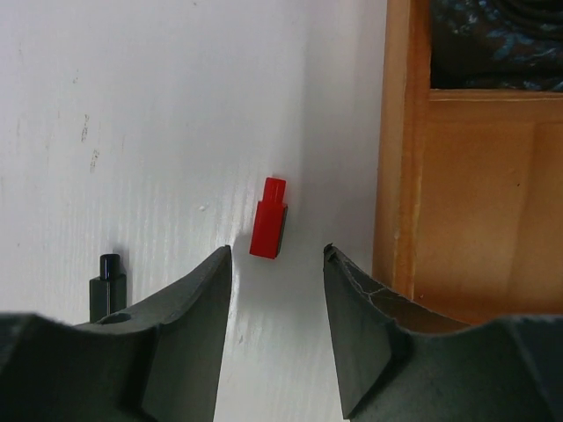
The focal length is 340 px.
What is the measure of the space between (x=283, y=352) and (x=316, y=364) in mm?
16

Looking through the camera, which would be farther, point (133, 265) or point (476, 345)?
point (133, 265)

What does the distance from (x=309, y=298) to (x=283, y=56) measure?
108mm

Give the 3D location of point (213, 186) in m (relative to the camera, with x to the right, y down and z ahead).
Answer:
(-0.031, -0.012, 0.158)

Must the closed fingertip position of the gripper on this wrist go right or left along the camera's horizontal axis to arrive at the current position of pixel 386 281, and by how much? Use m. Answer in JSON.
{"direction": "right", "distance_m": 0.037}

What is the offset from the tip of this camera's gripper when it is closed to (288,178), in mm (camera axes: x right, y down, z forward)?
(5, -32, 3)

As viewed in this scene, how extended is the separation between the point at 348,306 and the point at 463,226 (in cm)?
7.5

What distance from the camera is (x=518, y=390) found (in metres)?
0.03

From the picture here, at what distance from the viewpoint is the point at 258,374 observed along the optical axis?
6.44 inches

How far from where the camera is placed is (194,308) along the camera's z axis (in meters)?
0.09

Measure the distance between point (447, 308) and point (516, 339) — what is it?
125 mm

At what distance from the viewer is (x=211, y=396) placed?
0.346ft

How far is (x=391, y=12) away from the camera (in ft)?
0.42

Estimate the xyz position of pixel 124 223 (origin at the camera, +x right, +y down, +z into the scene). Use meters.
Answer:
(-0.076, 0.006, 0.166)

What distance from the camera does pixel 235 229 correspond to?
0.16m

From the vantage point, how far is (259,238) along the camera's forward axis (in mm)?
146

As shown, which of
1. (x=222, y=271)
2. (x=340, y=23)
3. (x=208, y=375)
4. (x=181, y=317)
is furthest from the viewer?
(x=340, y=23)

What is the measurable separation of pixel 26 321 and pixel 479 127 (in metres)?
0.15

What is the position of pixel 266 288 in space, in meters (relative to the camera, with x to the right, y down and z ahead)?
(-0.007, 0.035, 0.159)

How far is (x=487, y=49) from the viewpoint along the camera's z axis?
0.08 m

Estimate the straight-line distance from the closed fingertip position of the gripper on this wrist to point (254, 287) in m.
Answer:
0.02

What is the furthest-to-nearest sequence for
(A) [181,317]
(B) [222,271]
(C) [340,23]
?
1. (C) [340,23]
2. (B) [222,271]
3. (A) [181,317]

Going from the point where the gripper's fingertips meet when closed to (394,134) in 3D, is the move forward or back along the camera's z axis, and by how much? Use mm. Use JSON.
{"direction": "back", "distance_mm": 38}

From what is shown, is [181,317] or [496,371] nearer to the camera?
[496,371]

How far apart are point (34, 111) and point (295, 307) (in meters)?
0.16

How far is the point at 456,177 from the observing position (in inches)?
5.48

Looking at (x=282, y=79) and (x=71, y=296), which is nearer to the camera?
(x=282, y=79)
